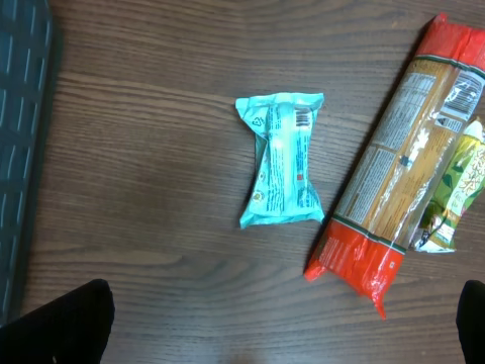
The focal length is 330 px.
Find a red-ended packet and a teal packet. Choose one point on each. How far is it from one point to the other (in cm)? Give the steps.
Red-ended packet: at (372, 225), depth ~ 29.9 cm
Teal packet: at (280, 114), depth ~ 30.2 cm
Gap in the image plane ~ 13.2 cm
Depth gap = 30.2 - 29.9 = 0.3 cm
Straight-line distance = sqrt(gap in the image plane**2 + depth gap**2) = sqrt(13.2**2 + 0.3**2) = 13.2 cm
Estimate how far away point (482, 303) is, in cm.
8.1
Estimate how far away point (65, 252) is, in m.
0.313
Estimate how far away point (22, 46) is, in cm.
24.4
